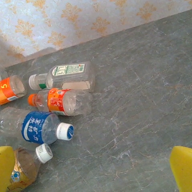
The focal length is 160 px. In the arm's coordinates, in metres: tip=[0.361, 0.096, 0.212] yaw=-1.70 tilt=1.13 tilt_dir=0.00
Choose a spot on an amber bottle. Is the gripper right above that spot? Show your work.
Amber bottle: pixel (28, 168)
Spot straight below the gripper: (125, 191)
Error right in the picture: about -0.148 m
Error up in the picture: about 0.031 m
Picture right, in the arm's axes = (cos(yaw), sin(yaw)) = (cos(-1.70), sin(-1.70)) = (-0.129, -0.992)
Picture up, in the arm's axes = (-sin(yaw), cos(yaw)) = (0.992, -0.129)
Move = error right * picture right + error up * picture up = -0.148 * (-0.129, -0.992) + 0.031 * (0.992, -0.129) = (0.050, 0.143) m
Target = tip + move = (0.361, 0.096) + (0.050, 0.143) = (0.411, 0.239) m
Distance to move = sqrt(0.050^2 + 0.143^2) = 0.151 m
Lined up (within 0.02 m)? 0.151 >= 0.02, so no
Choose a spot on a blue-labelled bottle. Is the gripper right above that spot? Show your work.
Blue-labelled bottle: pixel (36, 127)
Spot straight below the gripper: (125, 191)
Error right in the picture: about -0.141 m
Error up in the picture: about 0.096 m
Picture right, in the arm's axes = (cos(yaw), sin(yaw)) = (cos(-1.70), sin(-1.70)) = (-0.129, -0.992)
Picture up, in the arm's axes = (-sin(yaw), cos(yaw)) = (0.992, -0.129)
Move = error right * picture right + error up * picture up = -0.141 * (-0.129, -0.992) + 0.096 * (0.992, -0.129) = (0.113, 0.127) m
Target = tip + move = (0.361, 0.096) + (0.113, 0.127) = (0.474, 0.223) m
Distance to move = sqrt(0.113^2 + 0.127^2) = 0.170 m
Lined up (within 0.02 m)? 0.170 >= 0.02, so no
